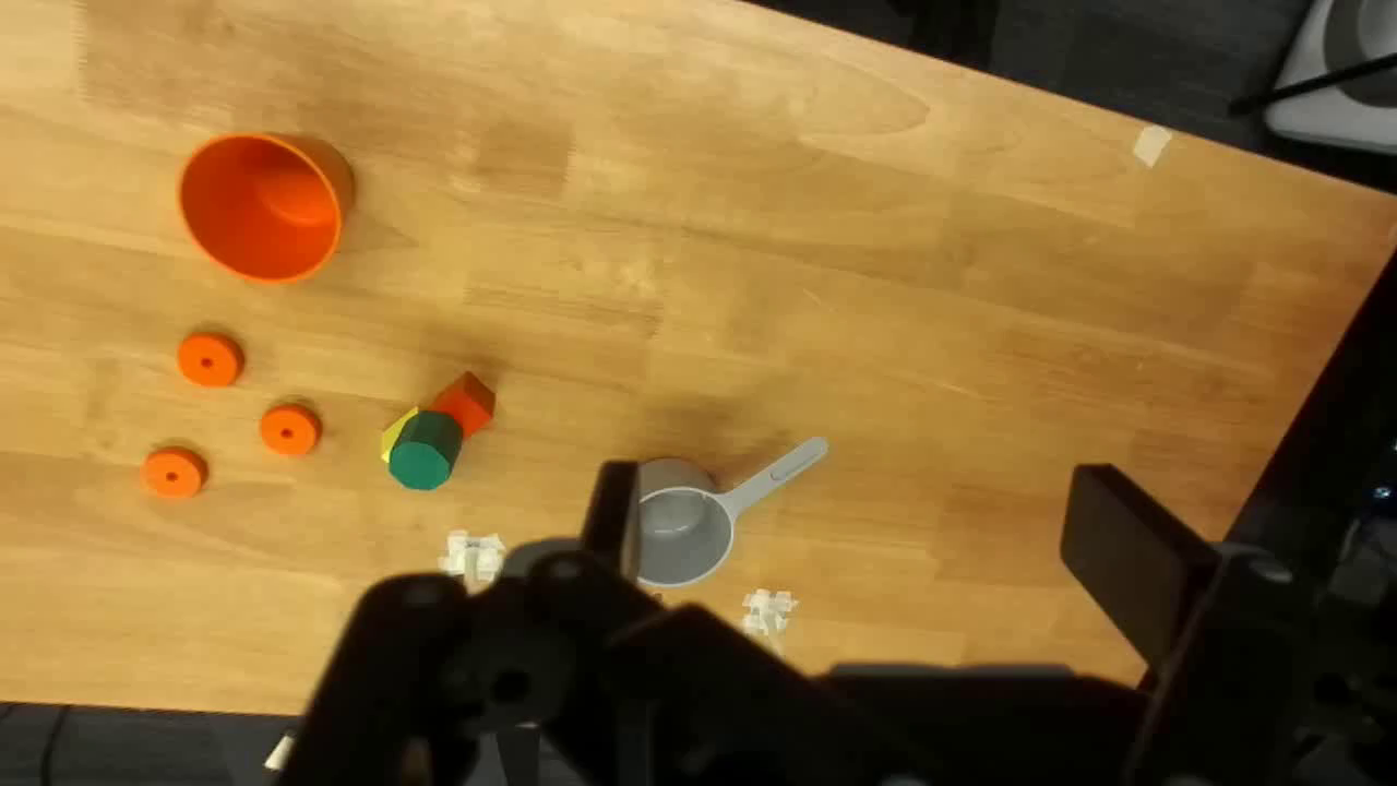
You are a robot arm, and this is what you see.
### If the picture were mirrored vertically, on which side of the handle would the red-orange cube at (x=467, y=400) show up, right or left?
Left

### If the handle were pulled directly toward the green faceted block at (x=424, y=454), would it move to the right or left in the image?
Left

